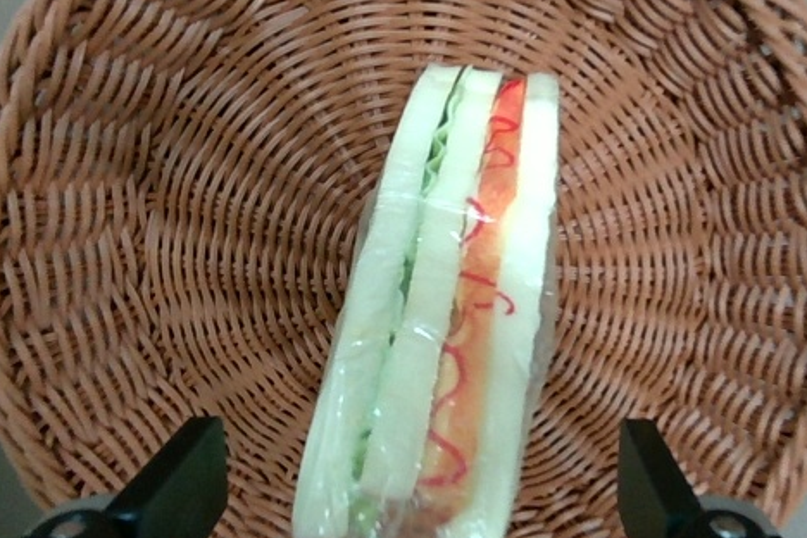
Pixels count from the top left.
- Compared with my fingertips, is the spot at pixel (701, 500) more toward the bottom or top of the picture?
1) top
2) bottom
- 2
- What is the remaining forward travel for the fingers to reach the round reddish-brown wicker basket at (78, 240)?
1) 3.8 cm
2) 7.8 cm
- 2
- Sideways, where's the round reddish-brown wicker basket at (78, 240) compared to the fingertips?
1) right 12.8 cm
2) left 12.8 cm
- 2
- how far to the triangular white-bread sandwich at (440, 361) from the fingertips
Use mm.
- 17 mm
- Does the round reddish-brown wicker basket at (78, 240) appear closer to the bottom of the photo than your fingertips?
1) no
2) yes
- 1
